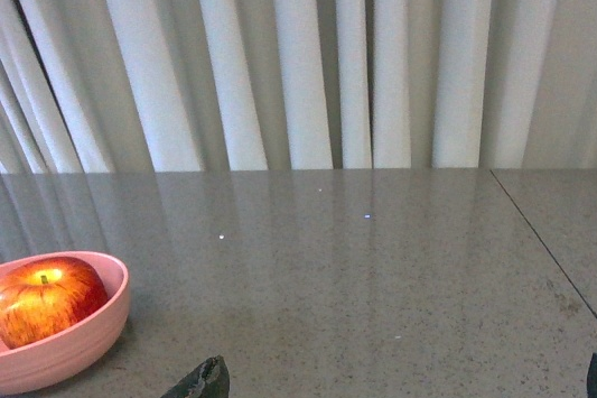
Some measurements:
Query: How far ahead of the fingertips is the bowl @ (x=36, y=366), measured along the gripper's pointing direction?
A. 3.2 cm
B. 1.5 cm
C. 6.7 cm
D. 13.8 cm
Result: D.
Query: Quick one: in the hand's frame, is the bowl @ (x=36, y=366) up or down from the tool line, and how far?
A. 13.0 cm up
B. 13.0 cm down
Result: B.
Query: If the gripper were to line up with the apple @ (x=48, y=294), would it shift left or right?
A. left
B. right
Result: A.
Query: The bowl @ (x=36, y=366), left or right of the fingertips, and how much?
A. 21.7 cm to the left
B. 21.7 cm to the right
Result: A.
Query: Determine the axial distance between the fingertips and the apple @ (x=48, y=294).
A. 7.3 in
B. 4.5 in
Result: A.
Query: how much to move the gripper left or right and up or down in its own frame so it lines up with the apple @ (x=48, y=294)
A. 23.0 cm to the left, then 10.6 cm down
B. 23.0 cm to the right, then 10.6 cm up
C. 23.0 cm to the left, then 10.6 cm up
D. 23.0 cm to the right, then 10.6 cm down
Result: A.
